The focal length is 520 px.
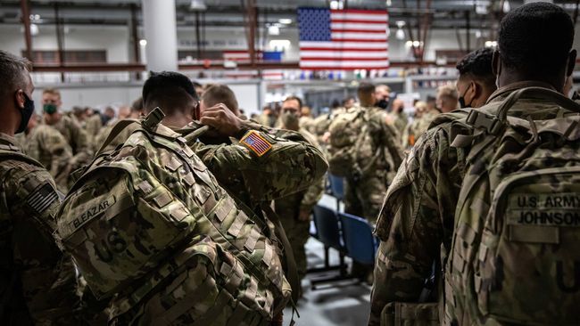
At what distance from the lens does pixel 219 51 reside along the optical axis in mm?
20344

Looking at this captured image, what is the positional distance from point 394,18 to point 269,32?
4.26 meters

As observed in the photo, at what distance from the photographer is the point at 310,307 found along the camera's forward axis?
451cm

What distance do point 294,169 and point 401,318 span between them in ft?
2.80

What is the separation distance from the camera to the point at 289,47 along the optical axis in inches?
810

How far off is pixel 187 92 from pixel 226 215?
616 millimetres

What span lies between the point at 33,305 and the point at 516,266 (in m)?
1.63

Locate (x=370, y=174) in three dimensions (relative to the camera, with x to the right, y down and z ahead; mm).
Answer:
(853, 118, 5438)

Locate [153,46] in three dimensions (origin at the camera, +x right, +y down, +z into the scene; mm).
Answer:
(-1184, -1007, 4453)

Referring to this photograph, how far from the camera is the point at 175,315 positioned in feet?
5.08

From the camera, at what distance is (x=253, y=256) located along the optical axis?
1806mm

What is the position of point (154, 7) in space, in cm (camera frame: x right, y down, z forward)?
(-117, -135, 447)

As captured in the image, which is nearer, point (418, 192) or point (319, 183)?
point (418, 192)

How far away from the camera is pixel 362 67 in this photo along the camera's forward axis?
323 inches

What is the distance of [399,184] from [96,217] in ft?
2.95

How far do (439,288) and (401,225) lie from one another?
0.22 m

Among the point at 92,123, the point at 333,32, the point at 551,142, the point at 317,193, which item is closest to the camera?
the point at 551,142

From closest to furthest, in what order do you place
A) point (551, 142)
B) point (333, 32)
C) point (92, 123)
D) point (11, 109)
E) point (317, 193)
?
point (551, 142) < point (11, 109) < point (317, 193) < point (333, 32) < point (92, 123)

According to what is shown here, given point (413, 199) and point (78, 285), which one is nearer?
point (413, 199)

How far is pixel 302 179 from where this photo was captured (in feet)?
7.38

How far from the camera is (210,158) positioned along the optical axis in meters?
2.07

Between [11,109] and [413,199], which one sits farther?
[11,109]

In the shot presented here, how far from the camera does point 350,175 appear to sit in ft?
18.3
